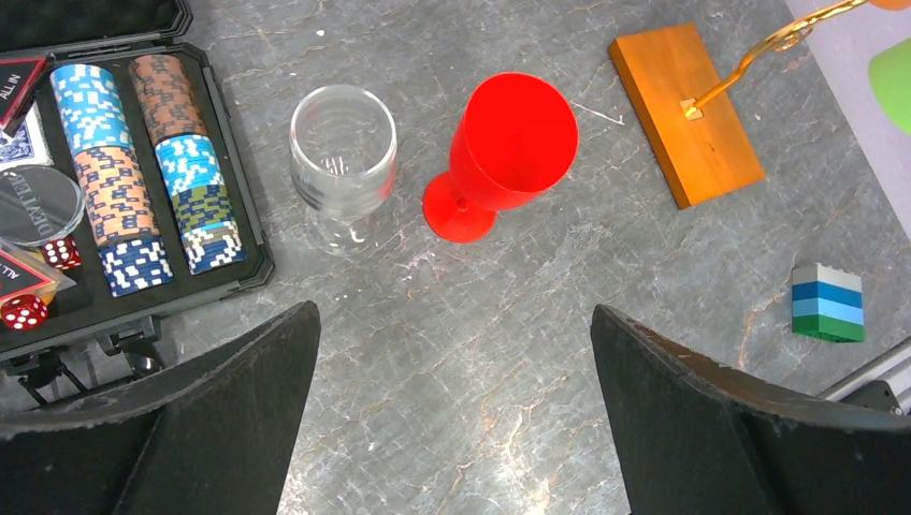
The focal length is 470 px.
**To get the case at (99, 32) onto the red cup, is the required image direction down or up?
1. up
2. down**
2.

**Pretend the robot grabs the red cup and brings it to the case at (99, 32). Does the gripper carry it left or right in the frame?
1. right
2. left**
2.

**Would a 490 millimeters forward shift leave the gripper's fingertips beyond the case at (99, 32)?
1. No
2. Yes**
2.

